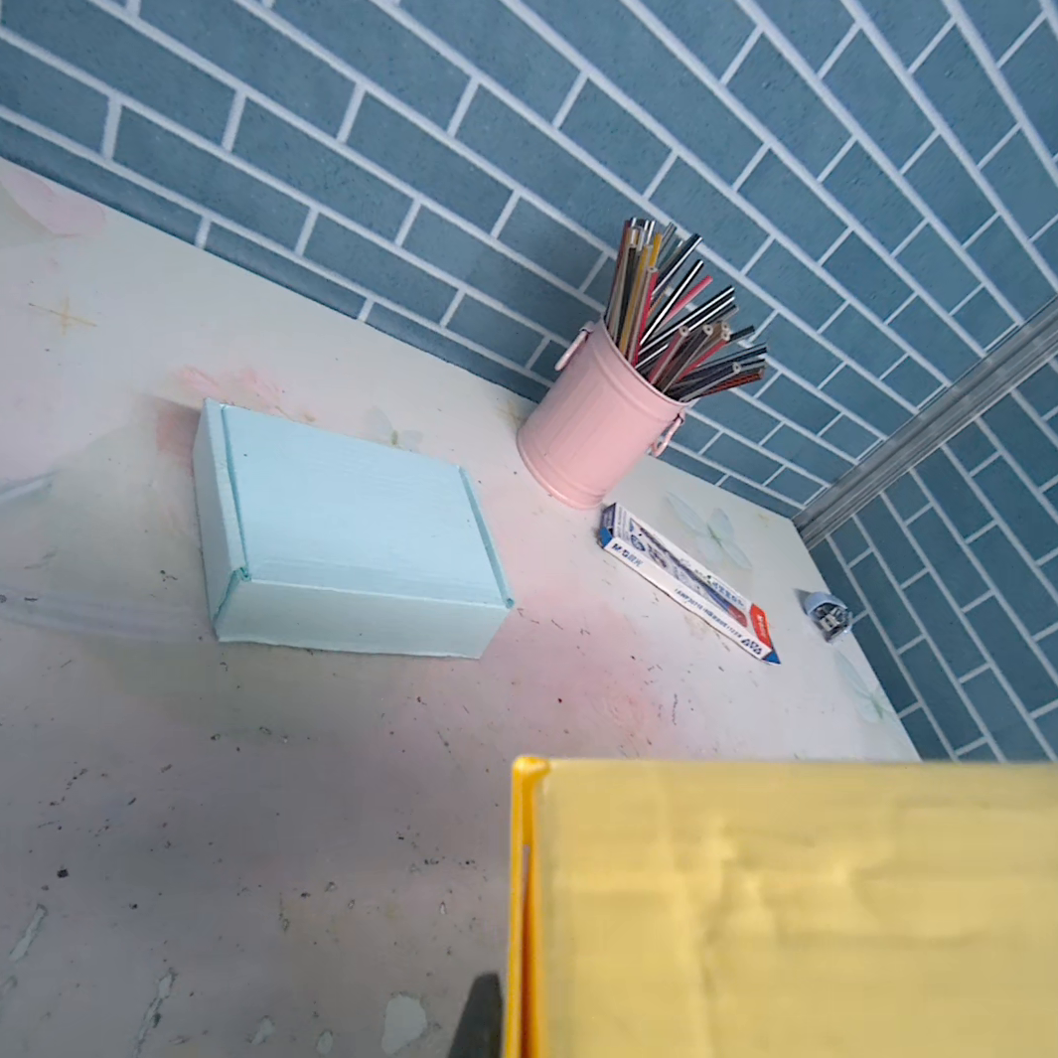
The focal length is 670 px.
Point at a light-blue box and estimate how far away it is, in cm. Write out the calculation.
Location: (351, 555)
Edge pixels: (344, 649), (360, 440)
Span in pixels = √((360 - 344)² + (649 - 440)²) = 210 px
True span ≈ 11.2 cm
Depth = focal length × true span / span in pixels = 670 × 11.2 / 210 = 35.7 cm
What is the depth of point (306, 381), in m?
0.450
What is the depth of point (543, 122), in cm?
47.8
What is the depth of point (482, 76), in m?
0.449
